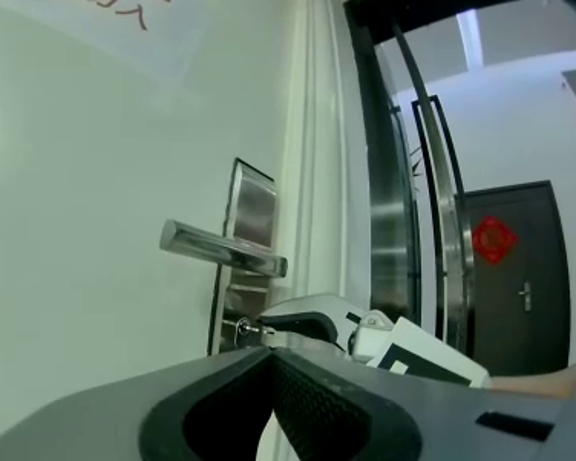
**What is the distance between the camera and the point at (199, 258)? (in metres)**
0.169 metres

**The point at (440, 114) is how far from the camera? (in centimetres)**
159.9 centimetres

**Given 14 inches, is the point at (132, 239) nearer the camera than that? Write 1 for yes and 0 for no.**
1

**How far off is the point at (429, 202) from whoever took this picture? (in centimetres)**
134.6 centimetres

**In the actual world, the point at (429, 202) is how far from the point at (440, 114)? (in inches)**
34.1 inches

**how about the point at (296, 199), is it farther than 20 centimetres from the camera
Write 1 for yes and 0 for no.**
1

